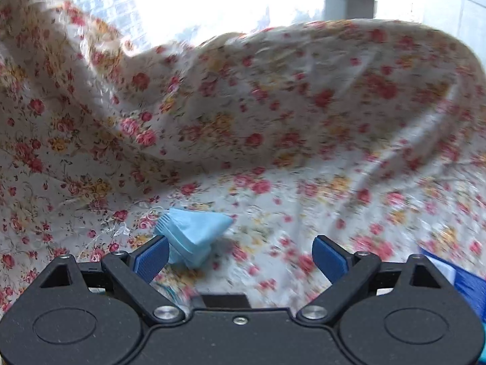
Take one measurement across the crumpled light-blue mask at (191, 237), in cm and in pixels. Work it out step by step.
Physical span ≈ 6.5 cm
Edge pixels: (189, 268), (194, 210)
Span in pixels = √((194 - 189)² + (268 - 210)²) = 58 px
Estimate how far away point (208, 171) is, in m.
0.389
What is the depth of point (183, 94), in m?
0.313
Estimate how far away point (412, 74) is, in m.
0.288
